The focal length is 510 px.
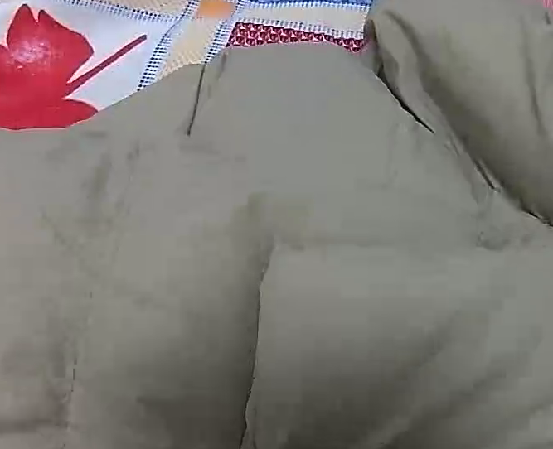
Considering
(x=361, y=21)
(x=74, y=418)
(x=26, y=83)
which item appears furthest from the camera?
(x=361, y=21)

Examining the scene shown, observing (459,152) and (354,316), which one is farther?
(459,152)

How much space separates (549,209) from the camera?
0.16 meters

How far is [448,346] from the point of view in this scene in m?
0.11

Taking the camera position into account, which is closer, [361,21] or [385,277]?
[385,277]

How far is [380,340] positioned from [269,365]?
0.98 inches

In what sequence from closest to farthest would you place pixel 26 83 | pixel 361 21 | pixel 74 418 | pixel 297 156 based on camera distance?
pixel 74 418 → pixel 297 156 → pixel 26 83 → pixel 361 21

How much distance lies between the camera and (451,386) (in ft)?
0.34

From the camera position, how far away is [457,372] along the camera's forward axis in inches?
4.17

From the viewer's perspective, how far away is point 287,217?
5.32 inches

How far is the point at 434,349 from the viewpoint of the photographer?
10.8cm

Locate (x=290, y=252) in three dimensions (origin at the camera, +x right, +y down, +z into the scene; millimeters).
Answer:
(3, 7, 127)

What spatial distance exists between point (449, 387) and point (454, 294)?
22mm

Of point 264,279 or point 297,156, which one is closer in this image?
point 264,279

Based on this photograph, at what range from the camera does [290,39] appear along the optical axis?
0.807ft

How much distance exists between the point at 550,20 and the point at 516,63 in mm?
49

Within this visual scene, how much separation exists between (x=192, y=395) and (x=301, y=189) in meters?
0.06

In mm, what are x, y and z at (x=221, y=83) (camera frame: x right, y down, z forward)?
(-20, -49, 174)

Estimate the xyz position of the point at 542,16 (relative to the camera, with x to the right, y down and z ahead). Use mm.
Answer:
(101, -92, 179)

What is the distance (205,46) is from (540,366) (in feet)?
0.67

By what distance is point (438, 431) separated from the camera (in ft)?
0.34

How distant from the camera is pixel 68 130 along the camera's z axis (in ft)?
0.50

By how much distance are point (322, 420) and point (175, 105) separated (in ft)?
0.37
